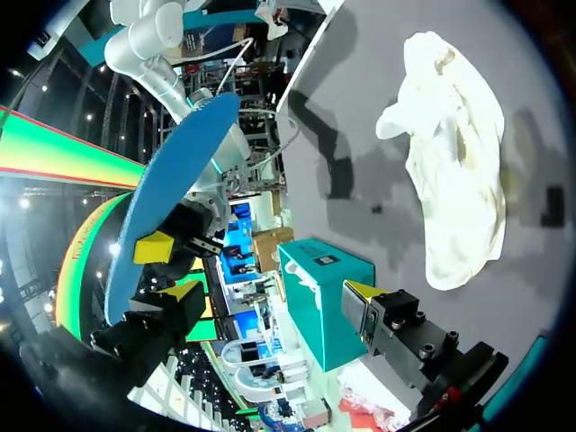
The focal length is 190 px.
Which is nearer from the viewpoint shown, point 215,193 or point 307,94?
point 215,193

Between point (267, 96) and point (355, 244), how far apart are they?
8.567ft

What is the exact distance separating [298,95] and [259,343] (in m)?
6.63

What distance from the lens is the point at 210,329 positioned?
6632 mm

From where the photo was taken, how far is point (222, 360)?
4.69m

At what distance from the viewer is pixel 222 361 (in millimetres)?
4714

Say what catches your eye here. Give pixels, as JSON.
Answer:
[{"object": "shoe", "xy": [454, 171]}]

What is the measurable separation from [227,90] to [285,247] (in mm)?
2528

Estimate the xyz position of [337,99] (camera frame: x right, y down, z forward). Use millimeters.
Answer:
(139, -277, 384)

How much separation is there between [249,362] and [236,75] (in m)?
7.38

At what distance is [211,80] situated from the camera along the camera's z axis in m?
2.02

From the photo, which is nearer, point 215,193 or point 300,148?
point 215,193

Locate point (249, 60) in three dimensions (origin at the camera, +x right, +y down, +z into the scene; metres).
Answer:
(-0.730, -3.685, 3.425)

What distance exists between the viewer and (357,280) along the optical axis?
0.36 metres

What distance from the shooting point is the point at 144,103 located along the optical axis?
191.29 inches

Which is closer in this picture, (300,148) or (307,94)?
(307,94)

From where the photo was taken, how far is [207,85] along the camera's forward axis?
2.04 meters

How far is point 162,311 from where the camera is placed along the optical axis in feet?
0.20
